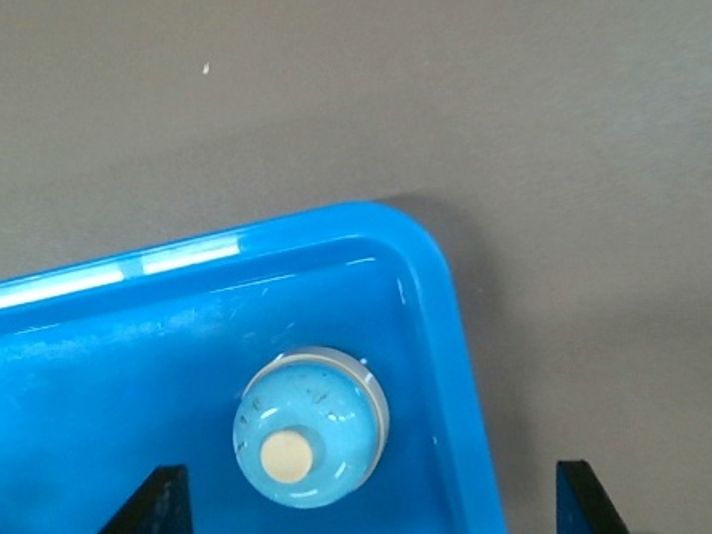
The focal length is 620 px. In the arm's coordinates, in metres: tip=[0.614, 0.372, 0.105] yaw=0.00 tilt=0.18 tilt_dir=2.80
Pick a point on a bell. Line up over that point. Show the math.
Bell: at (310, 427)
Where the gripper would land: (422, 379)
Offset right in the picture ≈ -0.039 m
Offset up in the picture ≈ -0.013 m
Picture right, in the arm's axes = (cos(yaw), sin(yaw)) = (cos(0.00), sin(0.00)) = (1.000, 0.000)
Picture up, in the arm's axes = (-sin(yaw), cos(yaw)) = (0.000, 1.000)
Move = offset right × picture right + offset up × picture up = -0.039 × (1.000, 0.000) + (-0.013) × (0.000, 1.000) = (-0.039, -0.013) m
New position = tip + move = (0.614, 0.372) + (-0.039, -0.013) = (0.575, 0.359) m
Distance to move = √((-0.039)² + (-0.013)²) = 0.041 m
Lined up before moving (within 0.02 m)? 0.041 ≥ 0.02, so no
